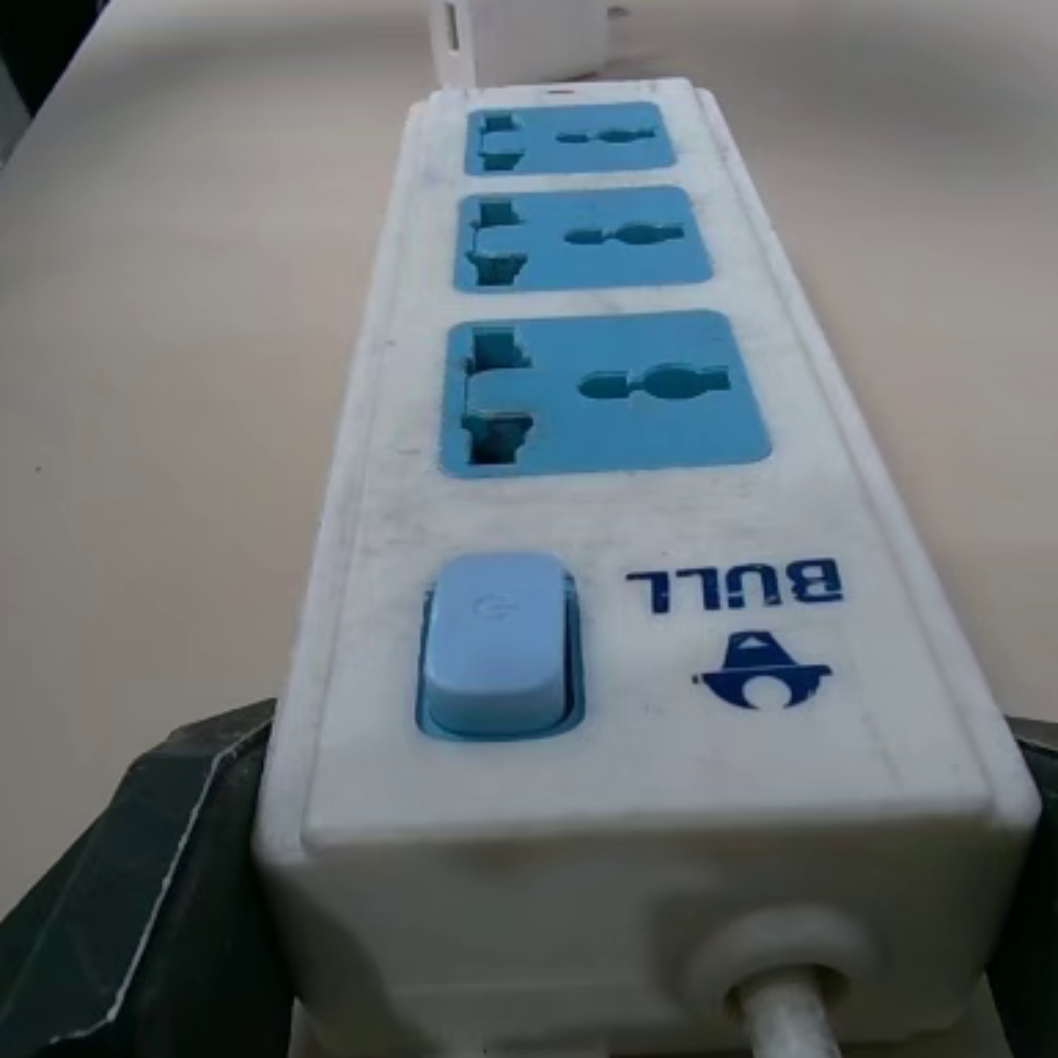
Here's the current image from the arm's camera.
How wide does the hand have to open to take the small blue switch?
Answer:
0.010 m.
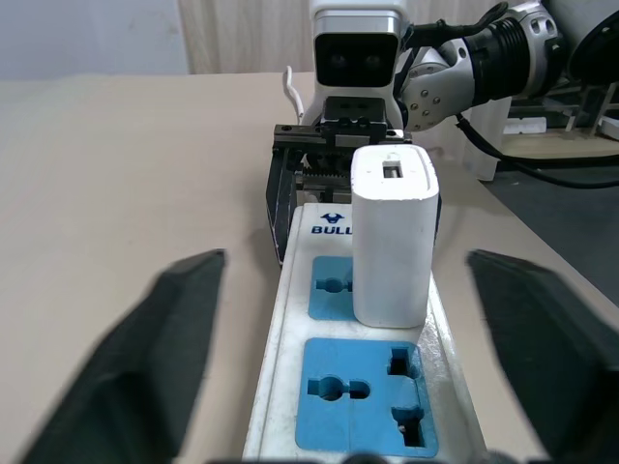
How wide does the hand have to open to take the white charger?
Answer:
0.021 m.
